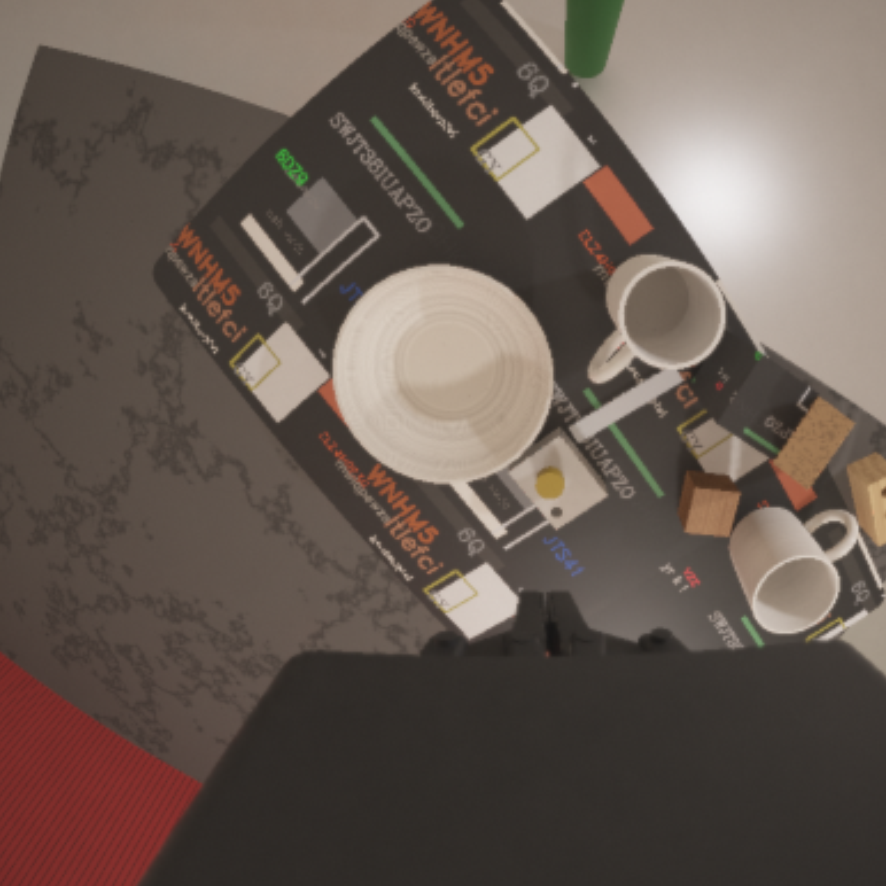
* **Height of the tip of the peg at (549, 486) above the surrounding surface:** 1.4 cm
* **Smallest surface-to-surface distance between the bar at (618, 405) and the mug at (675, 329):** 2.2 cm
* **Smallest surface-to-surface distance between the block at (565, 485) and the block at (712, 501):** 6.6 cm
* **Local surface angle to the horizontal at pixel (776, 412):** 0°
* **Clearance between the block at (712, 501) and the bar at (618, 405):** 7.1 cm
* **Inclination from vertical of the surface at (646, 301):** 90°
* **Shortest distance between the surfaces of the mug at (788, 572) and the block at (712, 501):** 1.8 cm
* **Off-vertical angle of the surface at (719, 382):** 0°
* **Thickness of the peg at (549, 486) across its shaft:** 2.3 cm
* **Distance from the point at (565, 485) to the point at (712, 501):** 11.9 cm
